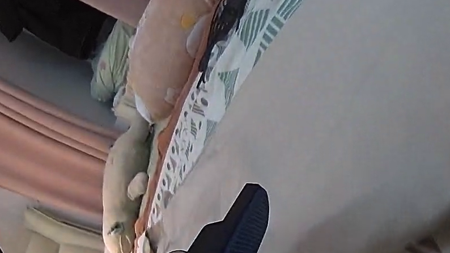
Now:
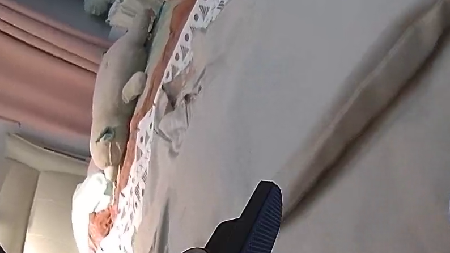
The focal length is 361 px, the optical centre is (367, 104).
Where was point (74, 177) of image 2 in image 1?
[93, 252]
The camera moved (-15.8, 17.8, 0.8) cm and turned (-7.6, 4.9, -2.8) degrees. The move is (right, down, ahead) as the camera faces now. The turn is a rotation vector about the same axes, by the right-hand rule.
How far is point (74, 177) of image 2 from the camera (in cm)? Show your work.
Same point in image 1: (93, 252)
Lens distortion: too large to triangulate
Estimated depth ≈ 125.5 cm
